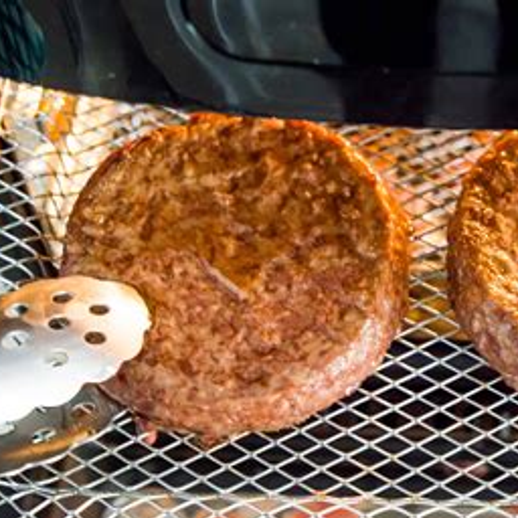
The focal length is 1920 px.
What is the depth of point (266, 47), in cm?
46.8
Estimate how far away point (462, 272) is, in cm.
57.5
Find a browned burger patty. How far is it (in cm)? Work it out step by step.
Position in the image: (245, 270)
Opposite edges: (116, 152), (359, 383)
Size in the image = sqrt((359 - 116)^2 + (383 - 152)^2) = 335 px
Real size ≈ 10.0 cm
Distance = focal length * real size / size in the image = 1920 * 10.0 / 335 = 57.3 cm
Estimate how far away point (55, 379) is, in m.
0.51
